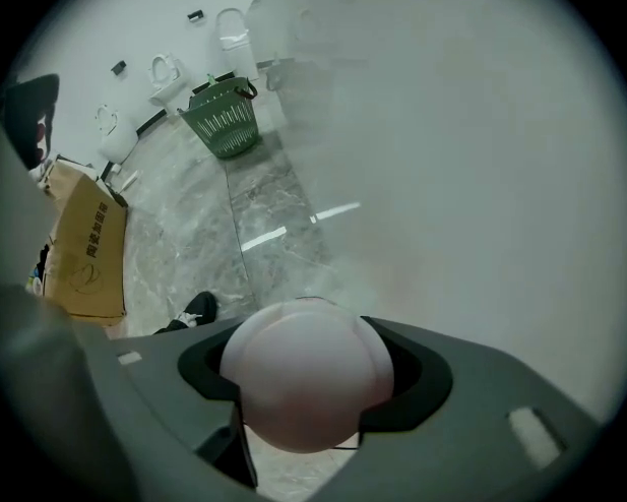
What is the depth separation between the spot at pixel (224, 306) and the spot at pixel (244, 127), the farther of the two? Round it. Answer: By about 8 cm.
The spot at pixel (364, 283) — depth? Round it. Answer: About 42 cm from the camera.
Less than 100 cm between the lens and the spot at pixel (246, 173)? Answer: Yes
